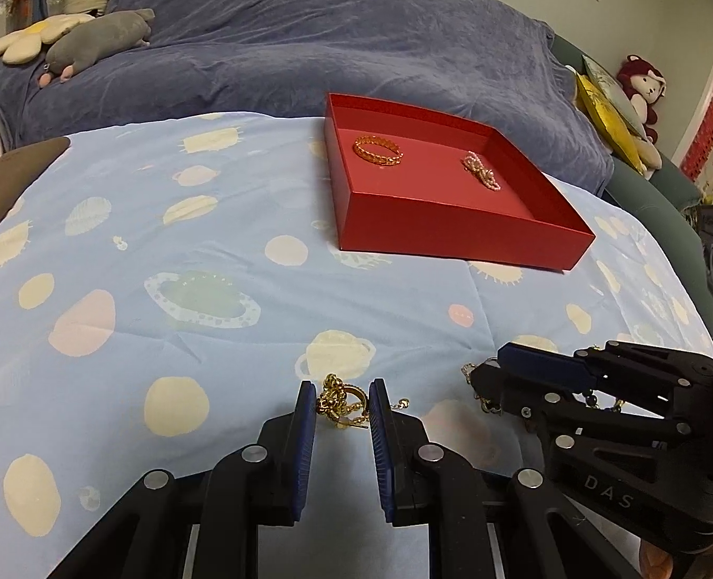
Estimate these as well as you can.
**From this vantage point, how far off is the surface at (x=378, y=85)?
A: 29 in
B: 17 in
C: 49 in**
A

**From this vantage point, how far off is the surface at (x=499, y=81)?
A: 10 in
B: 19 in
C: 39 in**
C

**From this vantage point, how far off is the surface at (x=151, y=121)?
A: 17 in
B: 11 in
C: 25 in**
C

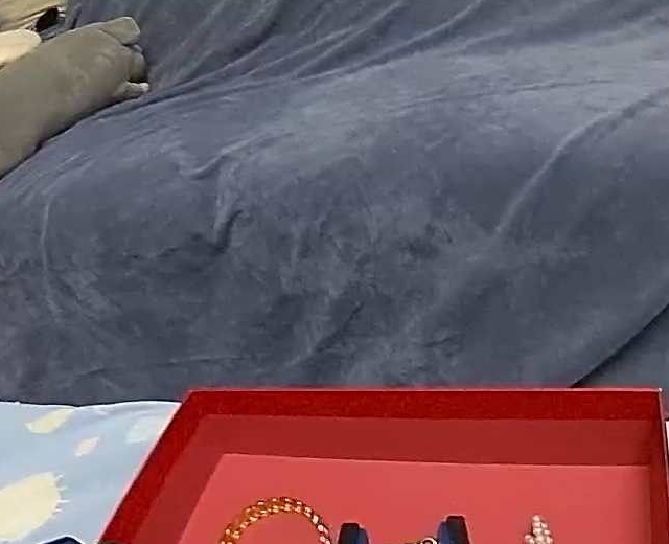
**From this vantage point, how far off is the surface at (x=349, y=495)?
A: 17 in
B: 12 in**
B

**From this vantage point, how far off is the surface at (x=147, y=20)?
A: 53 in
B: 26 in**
A

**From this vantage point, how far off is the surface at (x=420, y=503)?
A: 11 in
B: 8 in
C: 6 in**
A

